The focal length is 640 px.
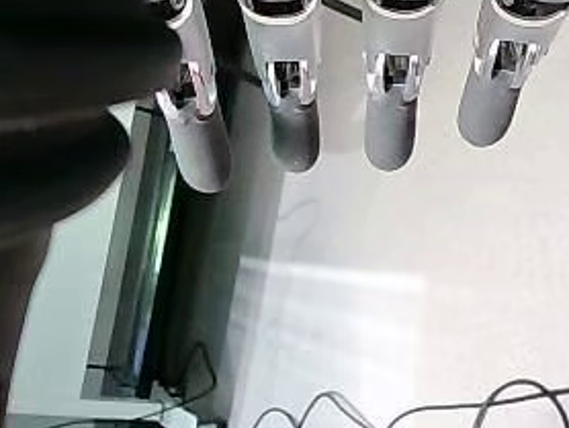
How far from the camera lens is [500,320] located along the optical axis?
701mm

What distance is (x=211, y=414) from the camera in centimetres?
148.9

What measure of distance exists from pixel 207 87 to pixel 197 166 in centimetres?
3.3

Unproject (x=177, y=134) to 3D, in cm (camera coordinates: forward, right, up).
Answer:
(17.7, -2.7, 2.0)

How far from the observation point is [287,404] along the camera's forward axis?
1.144 m

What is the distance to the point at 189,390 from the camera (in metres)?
1.676

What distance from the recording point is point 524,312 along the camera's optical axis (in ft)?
2.210

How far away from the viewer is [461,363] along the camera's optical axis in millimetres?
744

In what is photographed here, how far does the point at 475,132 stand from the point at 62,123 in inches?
5.50

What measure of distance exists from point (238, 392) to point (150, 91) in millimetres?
1366

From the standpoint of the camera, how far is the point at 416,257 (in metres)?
0.867

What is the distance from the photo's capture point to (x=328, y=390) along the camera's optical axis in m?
1.034

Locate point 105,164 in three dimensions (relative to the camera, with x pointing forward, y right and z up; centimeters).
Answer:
(6.4, -1.7, 0.4)

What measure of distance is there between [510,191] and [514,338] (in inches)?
6.62

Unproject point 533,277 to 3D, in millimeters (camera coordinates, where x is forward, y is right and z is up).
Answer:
(672, 266, -67)

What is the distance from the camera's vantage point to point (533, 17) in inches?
5.34

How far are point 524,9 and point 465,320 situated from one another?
661 mm
